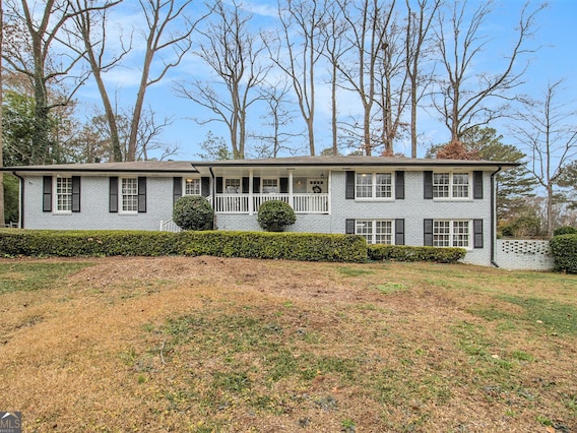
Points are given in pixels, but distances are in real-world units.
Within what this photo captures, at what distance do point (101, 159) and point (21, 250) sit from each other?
64.0 ft

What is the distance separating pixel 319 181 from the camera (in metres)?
14.7

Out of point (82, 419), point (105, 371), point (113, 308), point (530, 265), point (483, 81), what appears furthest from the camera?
point (483, 81)

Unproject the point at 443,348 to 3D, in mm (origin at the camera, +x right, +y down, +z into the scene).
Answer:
(1699, 1449, 3348)

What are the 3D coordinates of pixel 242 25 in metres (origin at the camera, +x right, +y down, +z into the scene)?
(-3.70, -15.09, 23.79)

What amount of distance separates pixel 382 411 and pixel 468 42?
2764 centimetres

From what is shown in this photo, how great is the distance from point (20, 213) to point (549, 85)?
1245 inches

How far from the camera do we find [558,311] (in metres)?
5.12

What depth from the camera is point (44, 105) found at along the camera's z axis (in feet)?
57.5

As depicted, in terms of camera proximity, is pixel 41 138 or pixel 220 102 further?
pixel 220 102

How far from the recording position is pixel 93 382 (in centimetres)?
248

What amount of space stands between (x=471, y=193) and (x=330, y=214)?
6.08 metres

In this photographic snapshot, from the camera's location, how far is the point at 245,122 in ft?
83.9

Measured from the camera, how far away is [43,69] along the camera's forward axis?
1712 centimetres

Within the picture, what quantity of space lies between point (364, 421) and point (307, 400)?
0.44m

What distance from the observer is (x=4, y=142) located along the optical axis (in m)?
17.9

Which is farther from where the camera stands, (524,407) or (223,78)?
(223,78)

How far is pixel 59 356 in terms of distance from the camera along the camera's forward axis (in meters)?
2.90

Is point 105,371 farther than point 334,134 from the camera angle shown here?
No

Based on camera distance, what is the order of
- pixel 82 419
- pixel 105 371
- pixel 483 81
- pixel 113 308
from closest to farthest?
pixel 82 419
pixel 105 371
pixel 113 308
pixel 483 81

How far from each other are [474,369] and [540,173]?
25639 millimetres

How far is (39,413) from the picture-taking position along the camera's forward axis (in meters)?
2.09

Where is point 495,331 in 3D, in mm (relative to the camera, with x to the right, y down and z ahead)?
(2664, 1491, 3945)
